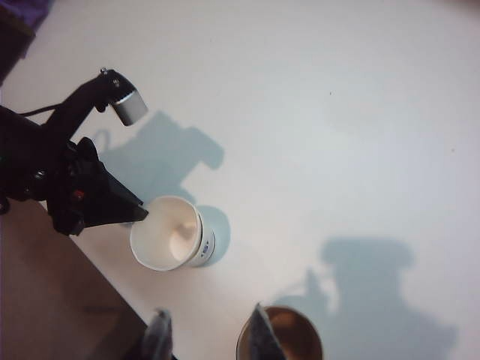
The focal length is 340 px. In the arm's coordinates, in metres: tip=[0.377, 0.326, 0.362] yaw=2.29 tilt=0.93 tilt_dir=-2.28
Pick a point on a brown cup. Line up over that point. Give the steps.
Brown cup: pixel (294, 330)
Where the gripper would land: (287, 313)
Gap right in the picture: about 0.006 m
Gap up in the picture: about -0.017 m
Picture right, in the arm's axes = (cos(yaw), sin(yaw)) = (cos(2.29), sin(2.29)) = (-0.659, 0.752)
Picture up, in the arm's axes = (-sin(yaw), cos(yaw)) = (-0.752, -0.659)
Move = gap right * picture right + gap up * picture up = 0.006 * (-0.659, 0.752) + (-0.017) * (-0.752, -0.659) = (0.009, 0.016) m
Target = tip + move = (0.377, 0.326) + (0.009, 0.016) = (0.386, 0.342) m
Distance to move = sqrt(0.009^2 + 0.016^2) = 0.018 m
Lined up before moving (within 0.02 m)? 0.018 < 0.02, so yes
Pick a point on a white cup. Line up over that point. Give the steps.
White cup: pixel (174, 238)
Where the gripper would land: (287, 313)
Gap right in the picture: about -0.138 m
Gap up in the picture: about 0.082 m
Picture right, in the arm's axes = (cos(yaw), sin(yaw)) = (cos(2.29), sin(2.29)) = (-0.659, 0.752)
Picture up, in the arm's axes = (-sin(yaw), cos(yaw)) = (-0.752, -0.659)
Move = gap right * picture right + gap up * picture up = -0.138 * (-0.659, 0.752) + 0.082 * (-0.752, -0.659) = (0.029, -0.158) m
Target = tip + move = (0.377, 0.326) + (0.029, -0.158) = (0.406, 0.168) m
Distance to move = sqrt(0.029^2 + (-0.158)^2) = 0.161 m
Lined up before moving (within 0.02 m)? 0.161 >= 0.02, so no
